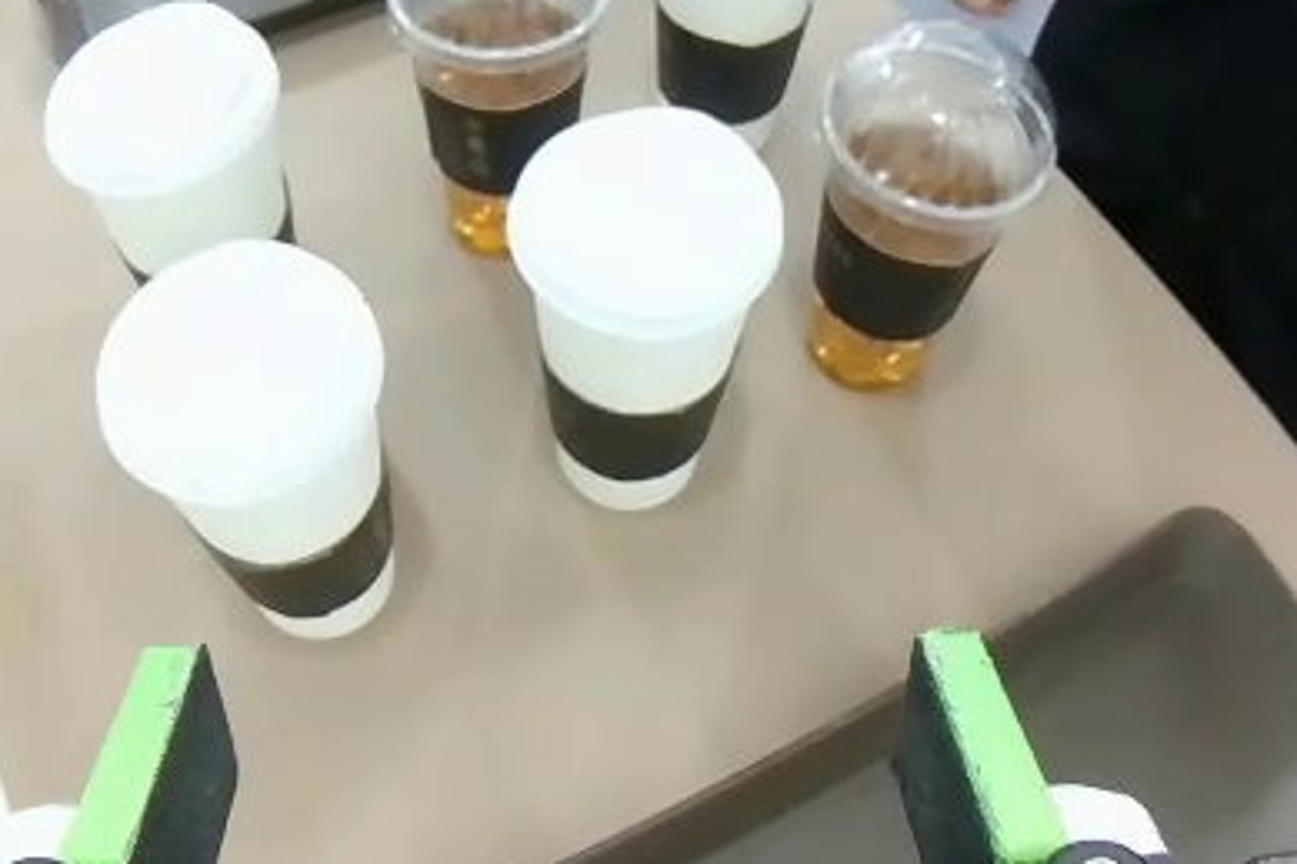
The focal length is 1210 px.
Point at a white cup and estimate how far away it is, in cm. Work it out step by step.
Location: (645, 301)
Edge pixels: (535, 308), (751, 308)
Apparent size = 751 − 535 = 216 px
Actual size ≈ 7.0 cm
Depth = focal length × actual size ÷ apparent size = 1210 × 7.0 ÷ 216 = 39.2 cm
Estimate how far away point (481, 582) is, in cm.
48.6
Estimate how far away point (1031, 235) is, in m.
0.599
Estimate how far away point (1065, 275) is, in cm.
58.4
